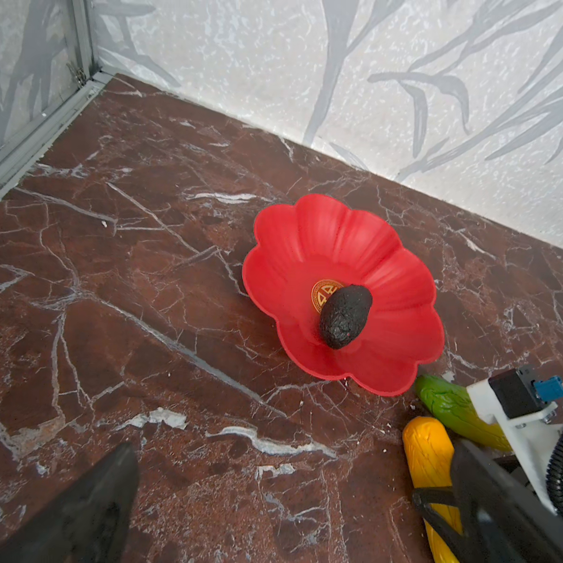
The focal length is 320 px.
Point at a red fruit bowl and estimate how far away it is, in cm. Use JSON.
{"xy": [332, 229], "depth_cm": 44.3}
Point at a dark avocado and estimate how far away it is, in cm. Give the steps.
Pixel: (345, 317)
Edge pixels: (332, 348), (355, 285)
Span in pixels = sqrt((355 - 332)^2 + (348 - 285)^2) = 67 px
True span ≈ 7.2 cm
Distance from the camera = focal length * true span / span in pixels = 320 * 7.2 / 67 = 34.4 cm
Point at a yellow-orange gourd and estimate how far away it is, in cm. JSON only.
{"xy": [427, 453], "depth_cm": 30.6}
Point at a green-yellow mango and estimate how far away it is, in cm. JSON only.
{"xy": [454, 409], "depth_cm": 33.4}
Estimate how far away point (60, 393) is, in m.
0.260
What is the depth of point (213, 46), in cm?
51.0
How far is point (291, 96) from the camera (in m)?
0.558
